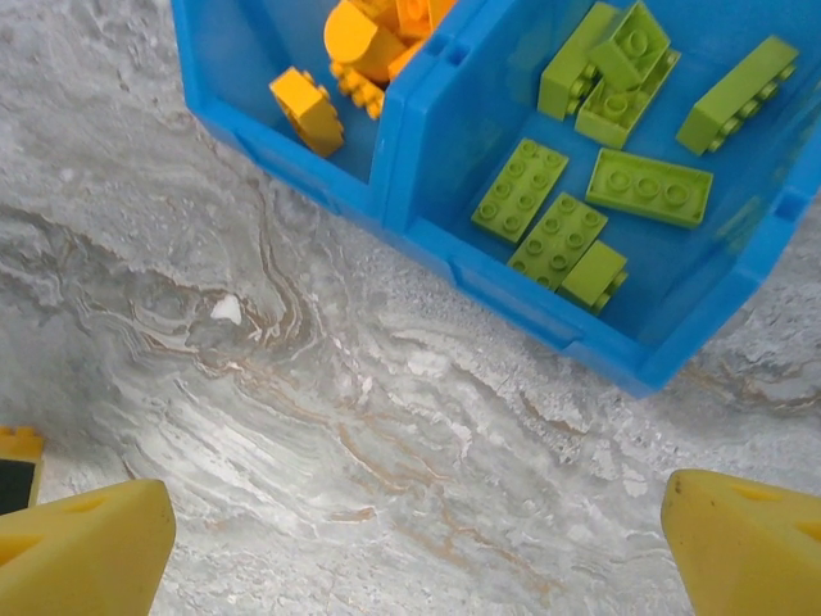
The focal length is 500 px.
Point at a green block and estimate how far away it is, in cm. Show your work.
Location: (643, 186)
Endpoints: (594, 174), (706, 202)
Size in pixels = √((706 - 594)² + (202 - 174)²) = 115 px
Real size ≈ 6.3 cm
Distance from the camera = focal length × real size / size in pixels = 500 × 6.3 / 115 = 27.4 cm
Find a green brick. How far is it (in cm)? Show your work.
Location: (753, 82)
Endpoints: (723, 79), (755, 113)
Size in pixels = √((755 - 723)² + (113 - 79)²) = 47 px
Real size ≈ 2.6 cm
Distance from the camera = focal length × real size / size in pixels = 500 × 2.6 / 47 = 27.7 cm
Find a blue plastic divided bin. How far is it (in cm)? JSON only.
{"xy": [412, 173], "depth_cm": 23.1}
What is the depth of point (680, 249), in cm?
28.6
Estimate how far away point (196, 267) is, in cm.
33.2
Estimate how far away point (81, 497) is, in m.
0.083
